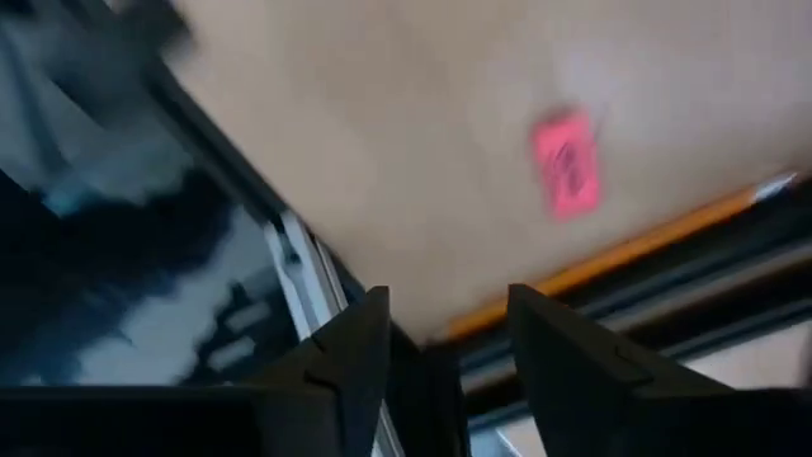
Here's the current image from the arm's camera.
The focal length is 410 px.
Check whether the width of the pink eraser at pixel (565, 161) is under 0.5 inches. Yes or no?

no

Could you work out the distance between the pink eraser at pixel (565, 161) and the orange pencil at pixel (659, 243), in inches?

2.9 inches

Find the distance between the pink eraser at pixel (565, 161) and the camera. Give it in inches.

7.1 inches

